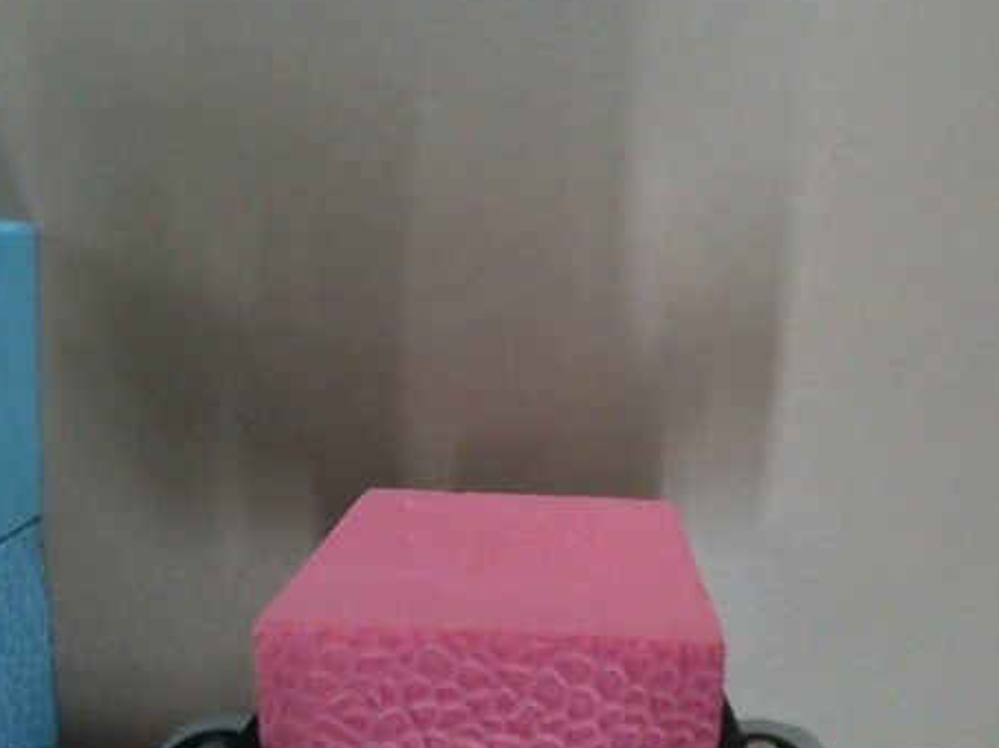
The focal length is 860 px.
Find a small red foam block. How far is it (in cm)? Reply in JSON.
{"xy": [493, 669], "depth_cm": 10.9}
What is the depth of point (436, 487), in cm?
17.7
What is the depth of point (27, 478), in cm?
17.0
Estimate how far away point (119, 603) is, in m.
0.181
